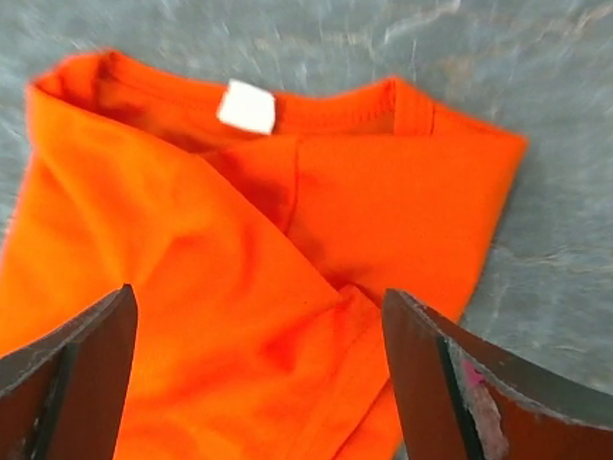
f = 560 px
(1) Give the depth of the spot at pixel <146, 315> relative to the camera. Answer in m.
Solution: 0.229 metres
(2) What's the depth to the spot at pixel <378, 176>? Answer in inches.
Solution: 8.7 inches
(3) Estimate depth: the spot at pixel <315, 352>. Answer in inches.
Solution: 8.6 inches
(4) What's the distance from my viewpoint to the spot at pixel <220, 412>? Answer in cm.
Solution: 22.3 centimetres
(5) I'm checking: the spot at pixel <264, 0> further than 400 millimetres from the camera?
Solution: no
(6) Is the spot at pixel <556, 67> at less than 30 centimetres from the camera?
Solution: yes
